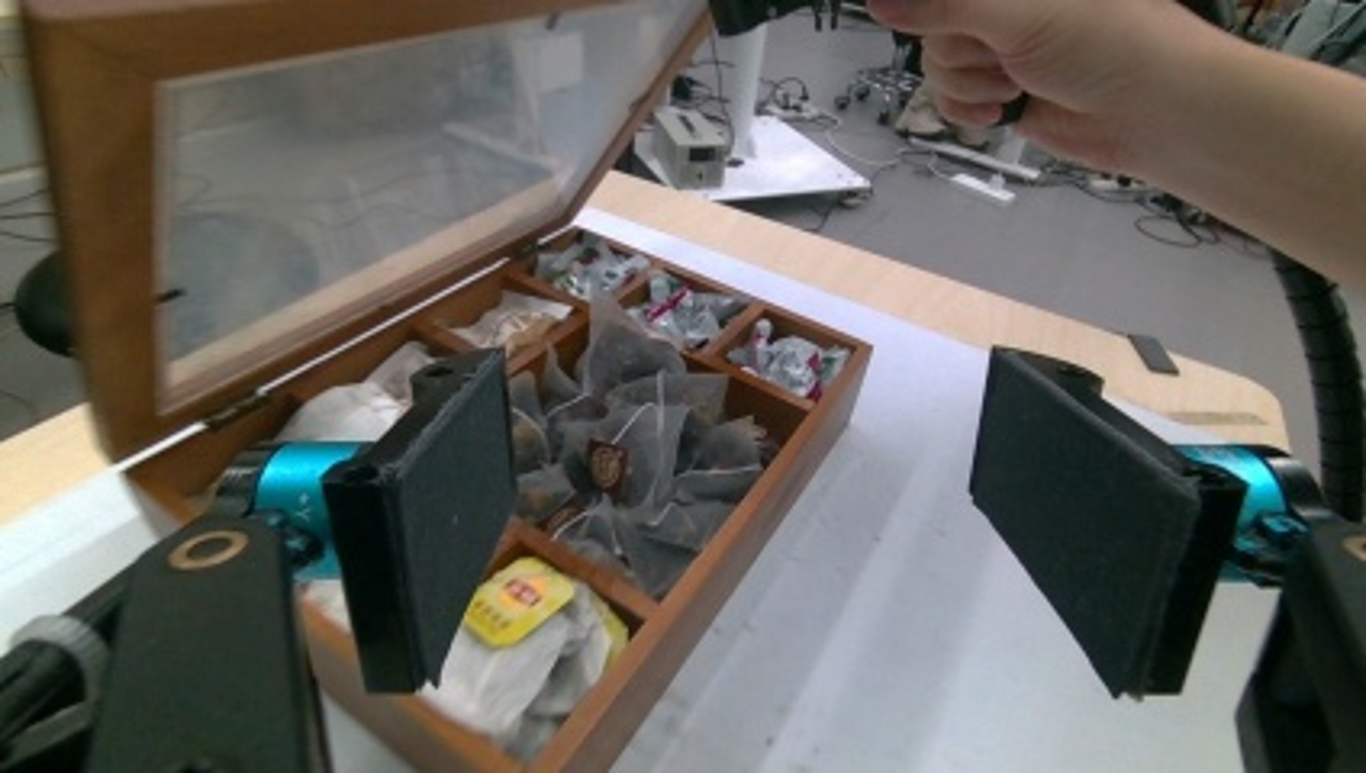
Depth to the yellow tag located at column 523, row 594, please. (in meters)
0.224 meters from the camera.
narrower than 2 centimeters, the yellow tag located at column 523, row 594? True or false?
false
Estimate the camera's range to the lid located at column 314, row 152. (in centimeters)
Around 19.0 centimeters.
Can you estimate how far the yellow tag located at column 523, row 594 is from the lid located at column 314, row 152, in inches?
It comes to 5.7 inches.
